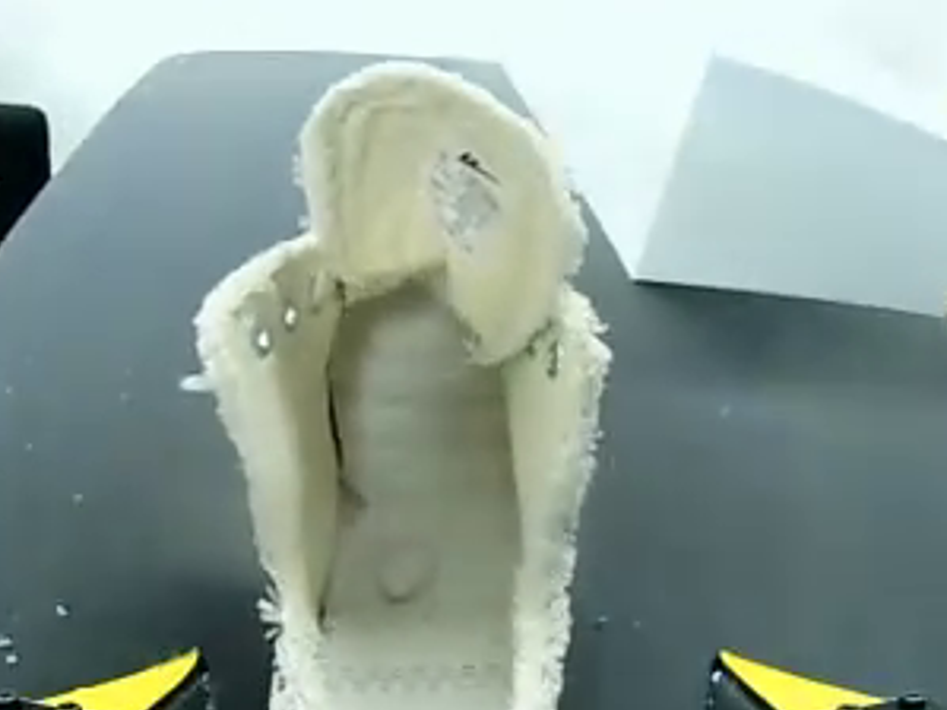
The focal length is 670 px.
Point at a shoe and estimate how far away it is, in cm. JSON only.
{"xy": [324, 340], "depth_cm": 21.3}
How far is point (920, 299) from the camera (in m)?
0.408
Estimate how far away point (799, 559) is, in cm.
25.2
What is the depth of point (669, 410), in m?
0.301
